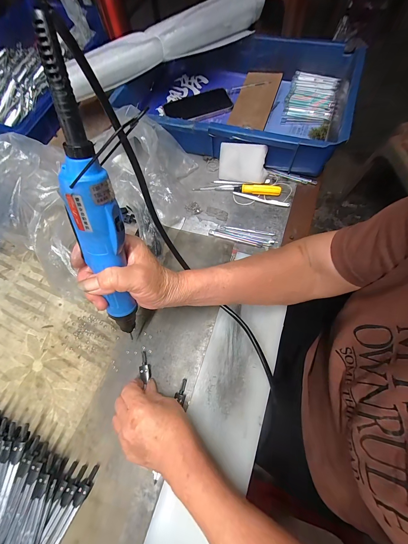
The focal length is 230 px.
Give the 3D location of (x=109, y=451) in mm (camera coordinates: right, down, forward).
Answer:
(-120, 229, 296)

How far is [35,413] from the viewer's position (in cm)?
31.8

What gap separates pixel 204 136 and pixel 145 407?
418 millimetres

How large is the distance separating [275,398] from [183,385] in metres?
0.238

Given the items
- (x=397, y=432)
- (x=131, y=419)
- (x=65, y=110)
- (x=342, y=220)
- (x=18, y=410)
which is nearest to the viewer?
(x=65, y=110)

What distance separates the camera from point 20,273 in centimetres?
39.9

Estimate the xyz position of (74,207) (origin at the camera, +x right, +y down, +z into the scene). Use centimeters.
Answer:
(-9.5, -4.7, 17.1)

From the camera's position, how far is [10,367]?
34.1 centimetres

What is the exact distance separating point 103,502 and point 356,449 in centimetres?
29.0

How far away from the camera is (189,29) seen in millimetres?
419

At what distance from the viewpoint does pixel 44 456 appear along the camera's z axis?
277 millimetres

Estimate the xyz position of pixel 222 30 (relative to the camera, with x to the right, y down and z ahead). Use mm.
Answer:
(36, -461, 444)

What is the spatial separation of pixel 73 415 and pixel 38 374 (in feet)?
0.268

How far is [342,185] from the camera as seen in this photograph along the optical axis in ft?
3.681

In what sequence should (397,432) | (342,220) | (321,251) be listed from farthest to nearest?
1. (342,220)
2. (321,251)
3. (397,432)

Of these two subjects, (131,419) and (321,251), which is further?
(321,251)

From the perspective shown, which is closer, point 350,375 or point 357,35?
point 350,375

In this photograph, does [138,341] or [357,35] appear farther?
[357,35]

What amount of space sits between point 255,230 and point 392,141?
66.6 centimetres

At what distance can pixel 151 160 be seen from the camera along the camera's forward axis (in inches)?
14.97

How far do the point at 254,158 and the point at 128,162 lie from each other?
0.240 metres

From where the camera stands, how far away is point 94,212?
0.176 meters

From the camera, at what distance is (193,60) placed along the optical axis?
0.484 meters
